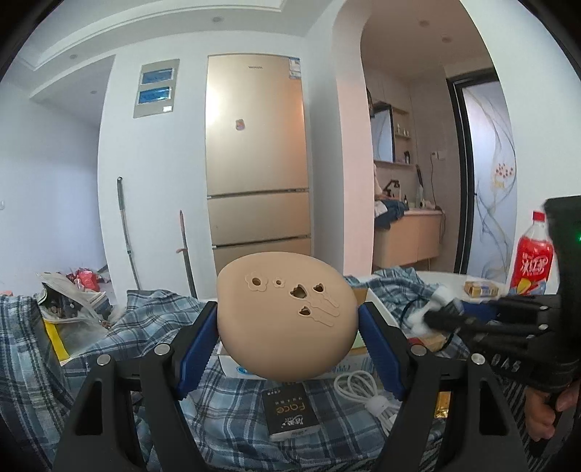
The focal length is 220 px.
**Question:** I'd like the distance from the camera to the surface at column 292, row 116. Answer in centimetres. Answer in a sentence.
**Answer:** From the look of it, the surface at column 292, row 116 is 103.9 cm from the camera.

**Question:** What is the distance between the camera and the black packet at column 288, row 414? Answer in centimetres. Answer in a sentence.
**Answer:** The black packet at column 288, row 414 has a depth from the camera of 17.0 cm.

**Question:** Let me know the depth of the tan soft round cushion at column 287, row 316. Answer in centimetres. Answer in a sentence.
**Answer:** Looking through the camera, the tan soft round cushion at column 287, row 316 is about 11.1 cm away.

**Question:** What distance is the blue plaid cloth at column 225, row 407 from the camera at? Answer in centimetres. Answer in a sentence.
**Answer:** In this image, the depth of the blue plaid cloth at column 225, row 407 is roughly 19.3 cm.

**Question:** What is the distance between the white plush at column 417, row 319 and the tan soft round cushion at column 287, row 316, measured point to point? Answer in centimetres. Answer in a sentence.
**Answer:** The tan soft round cushion at column 287, row 316 lies at a distance from the white plush at column 417, row 319 of about 13.0 cm.

